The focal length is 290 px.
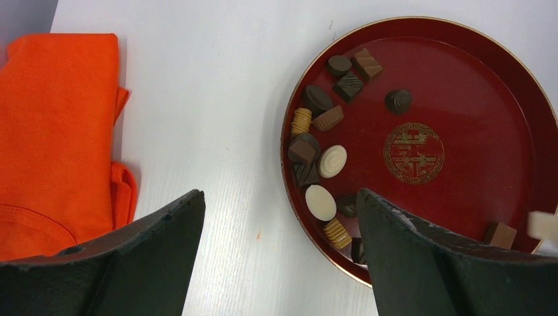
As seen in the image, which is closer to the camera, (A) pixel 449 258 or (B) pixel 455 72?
(A) pixel 449 258

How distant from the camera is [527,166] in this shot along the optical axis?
0.321 metres

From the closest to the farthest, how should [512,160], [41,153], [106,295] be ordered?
1. [106,295]
2. [41,153]
3. [512,160]

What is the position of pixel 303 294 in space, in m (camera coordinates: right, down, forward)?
(0.022, 0.145, 0.304)

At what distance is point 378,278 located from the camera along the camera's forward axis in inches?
4.51

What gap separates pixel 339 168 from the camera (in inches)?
12.27

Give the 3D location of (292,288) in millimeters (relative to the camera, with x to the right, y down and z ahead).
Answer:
(10, 139, 304)

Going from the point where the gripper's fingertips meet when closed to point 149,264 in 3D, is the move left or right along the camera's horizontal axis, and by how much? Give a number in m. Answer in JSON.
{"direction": "left", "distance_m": 0.039}

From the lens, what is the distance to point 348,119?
1.059ft

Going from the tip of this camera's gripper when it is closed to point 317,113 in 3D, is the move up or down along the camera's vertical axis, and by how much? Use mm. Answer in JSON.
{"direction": "up", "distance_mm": 68}

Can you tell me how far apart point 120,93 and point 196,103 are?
0.084m

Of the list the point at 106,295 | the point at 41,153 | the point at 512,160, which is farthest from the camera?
the point at 512,160

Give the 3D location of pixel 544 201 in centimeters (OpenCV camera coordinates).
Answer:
(28.2, 4.6, 30.4)

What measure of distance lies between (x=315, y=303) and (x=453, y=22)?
1.128ft

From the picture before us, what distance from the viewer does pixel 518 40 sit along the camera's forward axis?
34.1cm

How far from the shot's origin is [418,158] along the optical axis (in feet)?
1.049

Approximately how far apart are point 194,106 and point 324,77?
0.152m

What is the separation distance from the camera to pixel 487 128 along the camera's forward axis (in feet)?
1.069

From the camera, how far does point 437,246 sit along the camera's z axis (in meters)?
0.075

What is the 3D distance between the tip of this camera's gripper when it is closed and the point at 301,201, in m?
0.156

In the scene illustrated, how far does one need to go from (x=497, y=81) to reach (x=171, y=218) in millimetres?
389

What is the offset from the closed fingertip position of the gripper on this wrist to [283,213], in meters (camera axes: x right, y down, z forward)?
(0.002, 0.042, 0.164)

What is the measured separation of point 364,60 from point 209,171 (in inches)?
8.39

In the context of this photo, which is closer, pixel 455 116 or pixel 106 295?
pixel 106 295

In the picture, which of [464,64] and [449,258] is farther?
[464,64]

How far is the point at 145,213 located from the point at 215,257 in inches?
3.58

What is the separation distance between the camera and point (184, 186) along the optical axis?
31.4 centimetres
